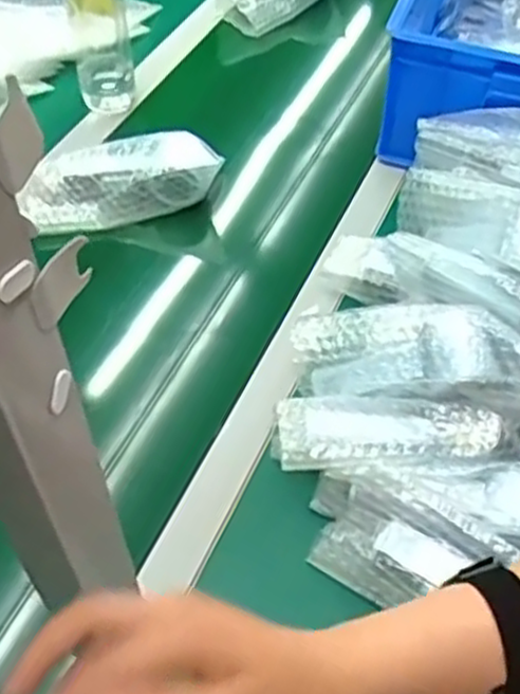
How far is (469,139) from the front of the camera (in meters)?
0.72

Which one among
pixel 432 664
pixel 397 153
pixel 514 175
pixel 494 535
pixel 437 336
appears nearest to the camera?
pixel 432 664

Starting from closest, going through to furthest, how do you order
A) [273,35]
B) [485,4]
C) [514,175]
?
[514,175] < [485,4] < [273,35]

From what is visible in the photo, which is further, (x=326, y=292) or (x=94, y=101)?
(x=94, y=101)

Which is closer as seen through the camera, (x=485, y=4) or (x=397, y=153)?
(x=397, y=153)

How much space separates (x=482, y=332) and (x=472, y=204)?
124mm

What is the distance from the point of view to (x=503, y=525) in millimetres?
549

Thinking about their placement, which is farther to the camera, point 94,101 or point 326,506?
point 94,101

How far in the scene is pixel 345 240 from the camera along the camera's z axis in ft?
2.54

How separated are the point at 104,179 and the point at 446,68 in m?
0.37

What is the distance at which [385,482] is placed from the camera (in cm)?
57.4

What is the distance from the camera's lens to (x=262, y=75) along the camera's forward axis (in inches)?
45.12

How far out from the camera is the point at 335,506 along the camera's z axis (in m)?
0.61

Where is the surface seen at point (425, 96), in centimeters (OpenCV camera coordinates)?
(17.3, -26.2, 80.6)

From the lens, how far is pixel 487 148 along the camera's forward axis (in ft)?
2.34

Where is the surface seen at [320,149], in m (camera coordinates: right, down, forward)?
(0.076, -0.245, 0.965)

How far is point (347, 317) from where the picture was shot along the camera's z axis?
24.76 inches

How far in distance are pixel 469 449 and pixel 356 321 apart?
0.13 meters

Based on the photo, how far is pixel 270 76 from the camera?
1151 millimetres

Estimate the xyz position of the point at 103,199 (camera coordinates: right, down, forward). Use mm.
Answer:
(-166, -156, 836)

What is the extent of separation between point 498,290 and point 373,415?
0.456 feet

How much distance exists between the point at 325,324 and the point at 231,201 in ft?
1.44

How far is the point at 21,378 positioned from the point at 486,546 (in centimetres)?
37.4
